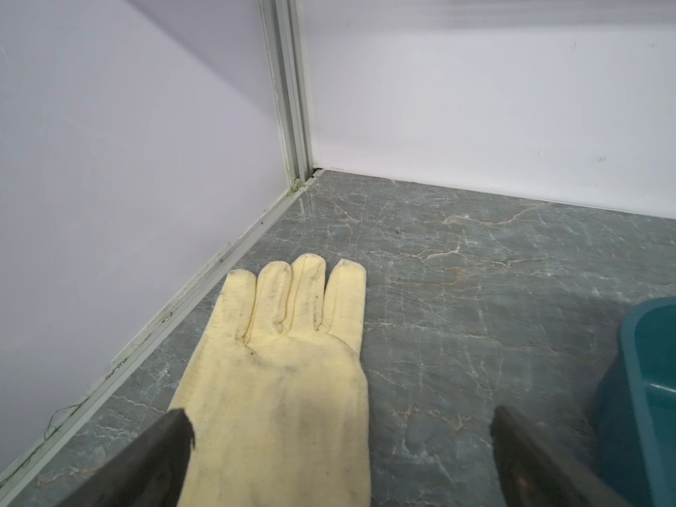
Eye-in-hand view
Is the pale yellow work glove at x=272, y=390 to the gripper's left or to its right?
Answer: Left
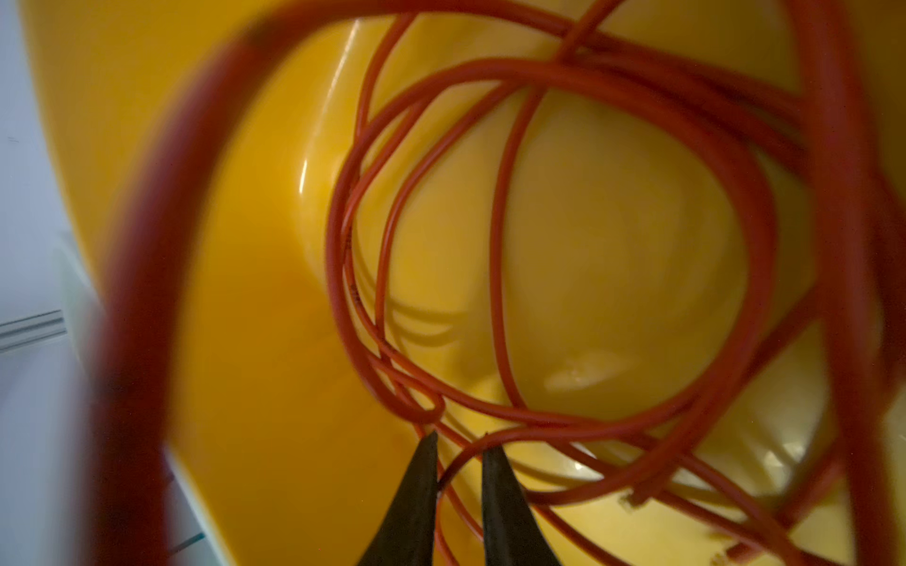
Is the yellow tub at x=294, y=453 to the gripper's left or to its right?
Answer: Left
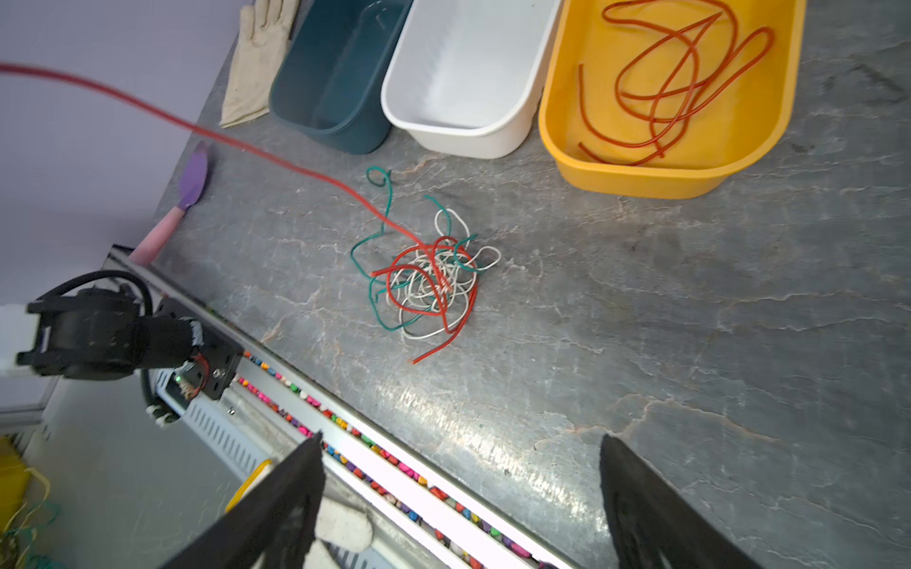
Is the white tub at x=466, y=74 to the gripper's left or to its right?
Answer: Right
